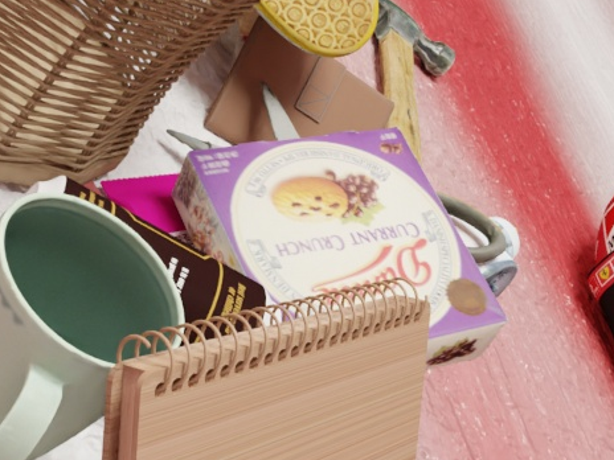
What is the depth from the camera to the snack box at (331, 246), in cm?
68.0
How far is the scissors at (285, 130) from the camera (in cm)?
73.3
